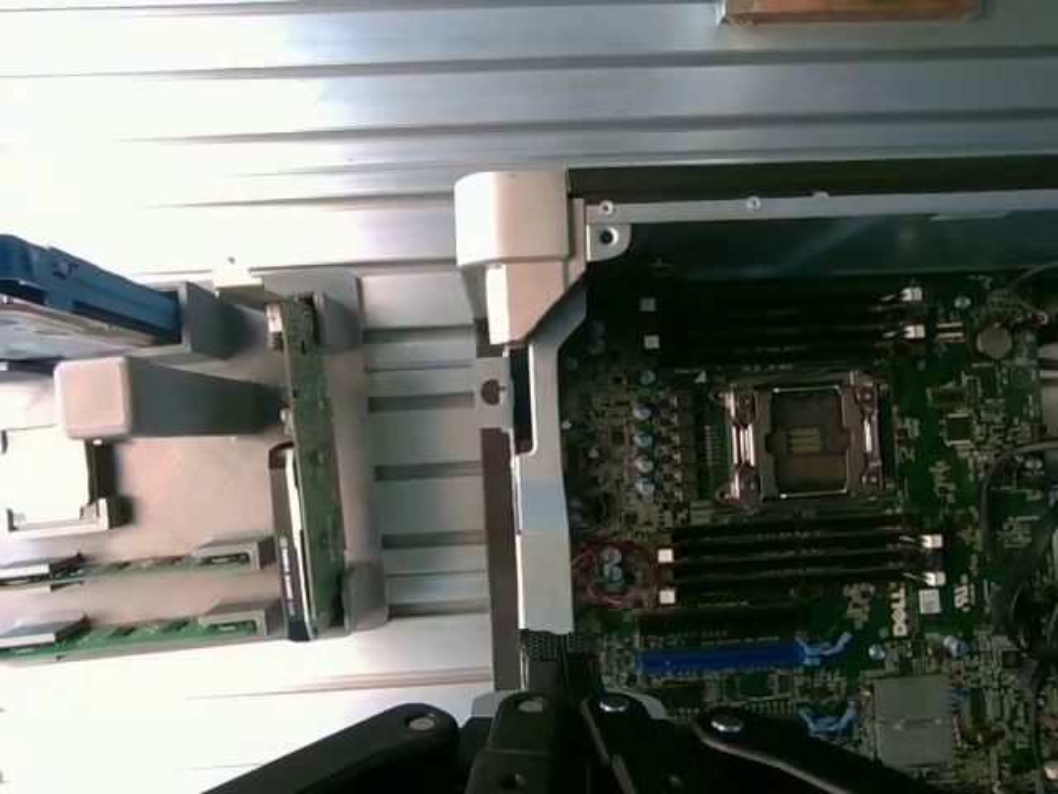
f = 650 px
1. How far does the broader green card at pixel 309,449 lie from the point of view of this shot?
approximately 31.2 cm
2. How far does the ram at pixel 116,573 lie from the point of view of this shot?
approximately 34.6 cm
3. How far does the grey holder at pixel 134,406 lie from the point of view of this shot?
approximately 23.5 cm
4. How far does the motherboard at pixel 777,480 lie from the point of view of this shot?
approximately 36.2 cm
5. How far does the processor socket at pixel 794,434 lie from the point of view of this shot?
approximately 36.3 cm
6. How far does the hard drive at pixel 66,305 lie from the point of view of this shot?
approximately 25.2 cm
